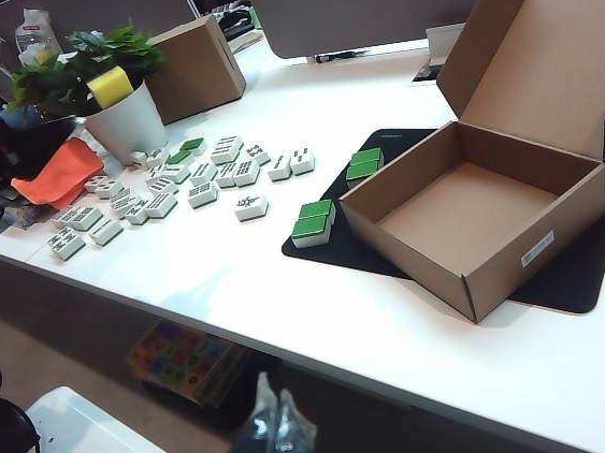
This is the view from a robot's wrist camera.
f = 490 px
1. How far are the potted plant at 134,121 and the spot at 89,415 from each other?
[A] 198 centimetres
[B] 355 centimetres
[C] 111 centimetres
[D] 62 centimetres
D
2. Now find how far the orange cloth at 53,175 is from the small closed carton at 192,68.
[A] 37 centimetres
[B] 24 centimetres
A
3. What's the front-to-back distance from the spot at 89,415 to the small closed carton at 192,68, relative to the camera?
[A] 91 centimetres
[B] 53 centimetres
B
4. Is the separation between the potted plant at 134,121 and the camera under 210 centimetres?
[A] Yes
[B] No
A
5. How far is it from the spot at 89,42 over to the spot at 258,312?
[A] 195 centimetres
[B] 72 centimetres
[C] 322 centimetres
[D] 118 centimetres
B
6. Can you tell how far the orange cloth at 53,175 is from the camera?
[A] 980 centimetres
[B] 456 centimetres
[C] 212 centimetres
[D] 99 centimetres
D
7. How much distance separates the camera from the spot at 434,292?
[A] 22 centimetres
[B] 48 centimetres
B
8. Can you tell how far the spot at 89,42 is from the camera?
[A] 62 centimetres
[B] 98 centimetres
B
